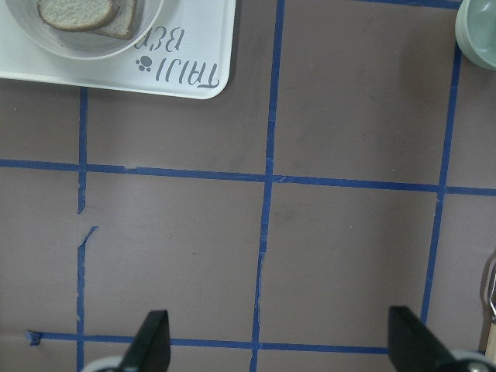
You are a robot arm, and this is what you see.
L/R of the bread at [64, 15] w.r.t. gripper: left
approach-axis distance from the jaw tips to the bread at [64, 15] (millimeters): 279
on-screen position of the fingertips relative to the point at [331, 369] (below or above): above
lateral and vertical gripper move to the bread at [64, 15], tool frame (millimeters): 226 left; 225 up
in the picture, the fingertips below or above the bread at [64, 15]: below
